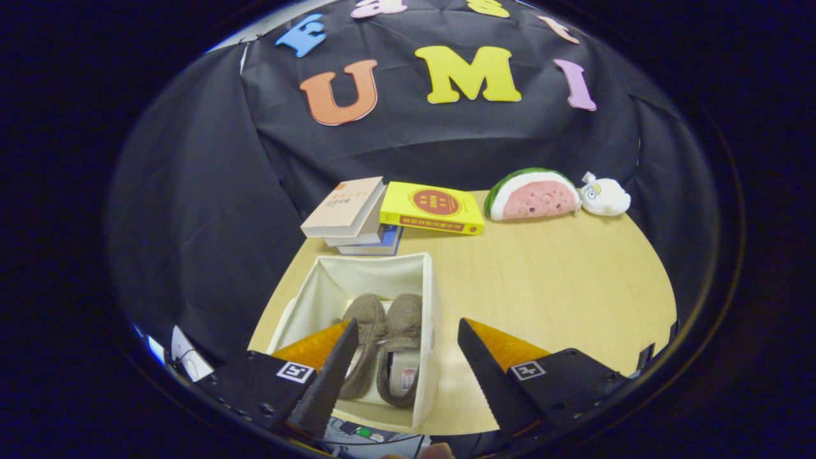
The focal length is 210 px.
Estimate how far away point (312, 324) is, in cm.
26.0
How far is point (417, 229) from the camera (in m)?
0.586
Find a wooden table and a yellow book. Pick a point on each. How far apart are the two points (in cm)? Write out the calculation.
Wooden table: at (549, 280), depth ≈ 35.9 cm
Yellow book: at (432, 208), depth ≈ 53.2 cm
Offset across the image ≈ 30.7 cm
Depth offset = 53.2 − 35.9 = 17.3 cm
Distance = √(offset across the image² + depth offset²) = √(30.7² + 17.3²) = 35.2 cm
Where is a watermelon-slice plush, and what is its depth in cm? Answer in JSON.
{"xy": [531, 194], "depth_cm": 47.3}
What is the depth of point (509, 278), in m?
0.389
